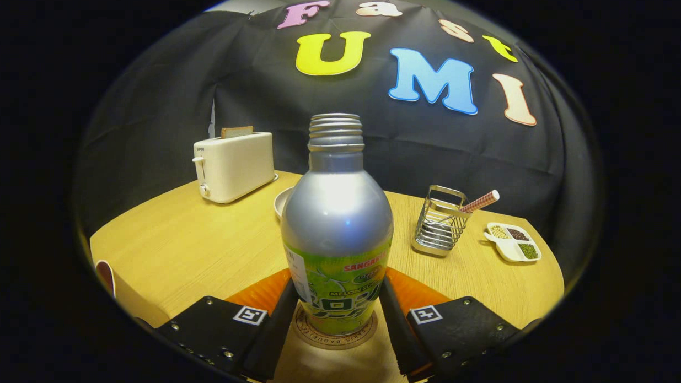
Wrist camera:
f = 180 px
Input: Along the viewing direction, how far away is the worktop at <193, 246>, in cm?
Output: 21.3 cm
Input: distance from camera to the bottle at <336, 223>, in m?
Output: 0.075 m
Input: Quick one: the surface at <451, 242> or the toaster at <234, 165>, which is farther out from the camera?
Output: The toaster at <234, 165>
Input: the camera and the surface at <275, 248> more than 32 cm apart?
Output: No
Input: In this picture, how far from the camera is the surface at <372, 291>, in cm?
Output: 9.8 cm
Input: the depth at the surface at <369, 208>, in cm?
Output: 8.1 cm
